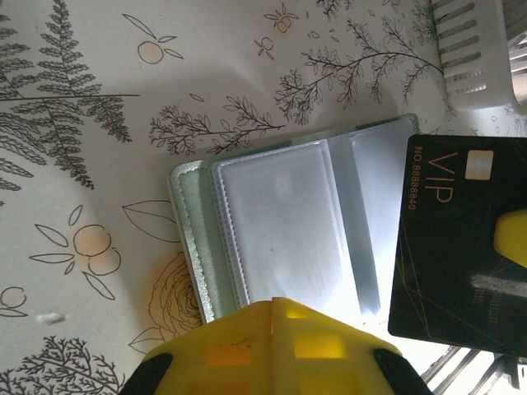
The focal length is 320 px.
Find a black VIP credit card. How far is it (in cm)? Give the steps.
Position in the image: (459, 294)
Opposite edges: (457, 344), (464, 136)
Size in pixels = √((464 − 457)² + (344 − 136)²) = 208 px
True size ≈ 8.3 cm
Distance from the camera = focal length × true size ÷ size in pixels = 320 × 8.3 ÷ 208 = 12.8 cm
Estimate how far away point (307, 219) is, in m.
0.142
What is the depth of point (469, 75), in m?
0.208
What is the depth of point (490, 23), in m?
0.189
